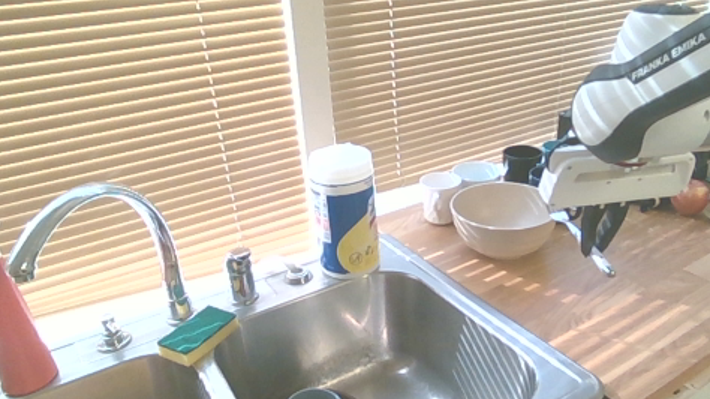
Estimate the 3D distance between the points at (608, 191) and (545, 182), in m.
0.09
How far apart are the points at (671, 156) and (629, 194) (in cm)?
6.9
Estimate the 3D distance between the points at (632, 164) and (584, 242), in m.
0.15
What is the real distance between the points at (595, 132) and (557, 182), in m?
0.16
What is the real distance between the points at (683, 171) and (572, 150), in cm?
15.7
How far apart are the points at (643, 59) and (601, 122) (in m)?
0.07
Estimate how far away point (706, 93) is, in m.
0.48
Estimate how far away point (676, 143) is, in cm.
58.4
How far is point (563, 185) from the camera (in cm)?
74.1
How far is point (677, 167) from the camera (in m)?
0.76
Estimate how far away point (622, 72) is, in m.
0.55
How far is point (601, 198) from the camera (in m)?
0.77
